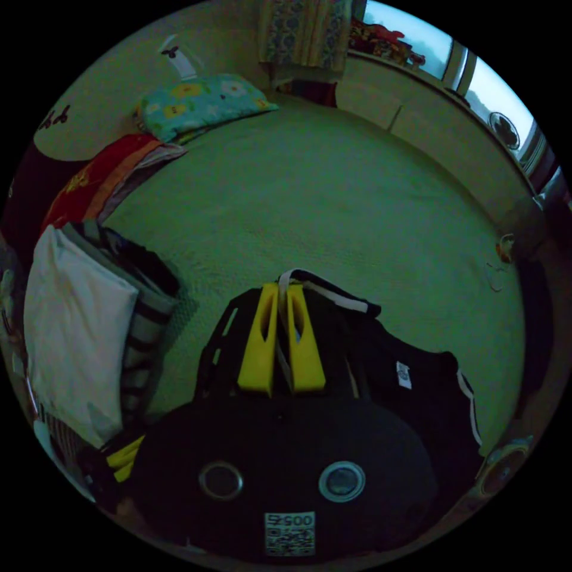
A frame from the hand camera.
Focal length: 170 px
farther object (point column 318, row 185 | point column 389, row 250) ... point column 318, row 185
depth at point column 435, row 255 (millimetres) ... 333
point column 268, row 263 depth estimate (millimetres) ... 277
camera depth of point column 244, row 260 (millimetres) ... 276
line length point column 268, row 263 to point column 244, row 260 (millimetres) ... 41
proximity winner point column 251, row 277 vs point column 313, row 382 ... point column 313, row 382
